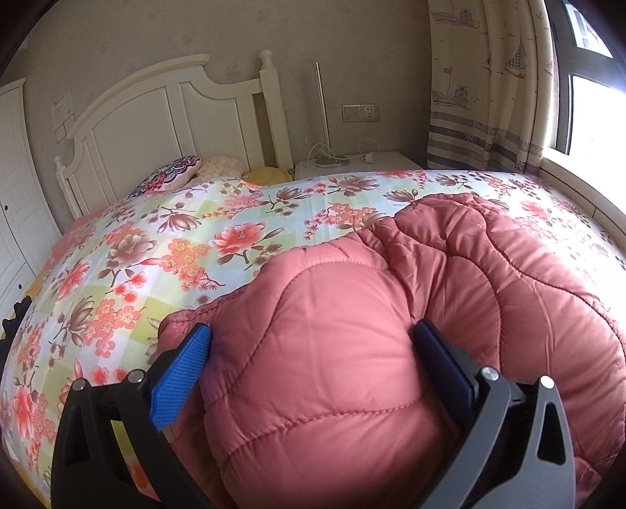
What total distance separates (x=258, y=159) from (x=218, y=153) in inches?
8.35

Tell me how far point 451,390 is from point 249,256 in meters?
0.273

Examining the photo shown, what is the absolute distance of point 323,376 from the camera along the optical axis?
0.086 metres

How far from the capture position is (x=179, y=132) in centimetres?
99.6

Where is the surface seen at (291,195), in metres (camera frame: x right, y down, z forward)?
(-0.042, -0.123, 0.450)

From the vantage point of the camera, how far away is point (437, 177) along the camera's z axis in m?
0.457

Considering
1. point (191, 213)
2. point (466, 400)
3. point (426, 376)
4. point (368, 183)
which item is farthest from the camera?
point (368, 183)

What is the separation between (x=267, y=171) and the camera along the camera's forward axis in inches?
42.36

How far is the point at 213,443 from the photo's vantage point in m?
0.074

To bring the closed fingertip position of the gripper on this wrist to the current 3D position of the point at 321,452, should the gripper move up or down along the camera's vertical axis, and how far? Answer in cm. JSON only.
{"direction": "down", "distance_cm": 3.4}

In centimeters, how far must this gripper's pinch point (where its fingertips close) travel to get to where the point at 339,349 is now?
3.9

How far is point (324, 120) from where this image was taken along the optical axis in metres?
1.024

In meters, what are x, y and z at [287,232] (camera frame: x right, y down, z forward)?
(-0.036, -0.039, 0.345)

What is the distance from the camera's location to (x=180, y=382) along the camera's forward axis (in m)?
0.077

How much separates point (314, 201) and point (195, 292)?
0.254 m

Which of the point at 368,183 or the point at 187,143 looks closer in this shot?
the point at 368,183

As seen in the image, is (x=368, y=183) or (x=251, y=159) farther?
(x=251, y=159)

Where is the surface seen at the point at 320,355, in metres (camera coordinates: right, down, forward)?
(0.003, 0.038, 0.091)

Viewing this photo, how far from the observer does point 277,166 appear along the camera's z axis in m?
1.145

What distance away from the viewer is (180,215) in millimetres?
357

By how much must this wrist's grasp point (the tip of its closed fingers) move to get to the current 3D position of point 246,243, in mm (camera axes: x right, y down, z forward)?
(-92, -57, 197)

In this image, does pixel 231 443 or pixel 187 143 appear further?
pixel 187 143

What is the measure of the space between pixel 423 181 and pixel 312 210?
0.809 feet

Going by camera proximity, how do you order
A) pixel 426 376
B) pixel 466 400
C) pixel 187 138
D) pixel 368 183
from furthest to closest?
pixel 187 138 > pixel 368 183 > pixel 426 376 > pixel 466 400

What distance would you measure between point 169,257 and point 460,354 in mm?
329

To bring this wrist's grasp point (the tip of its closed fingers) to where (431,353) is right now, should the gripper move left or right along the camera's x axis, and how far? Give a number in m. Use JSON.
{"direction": "right", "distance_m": 0.052}

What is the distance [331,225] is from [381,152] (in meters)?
0.947
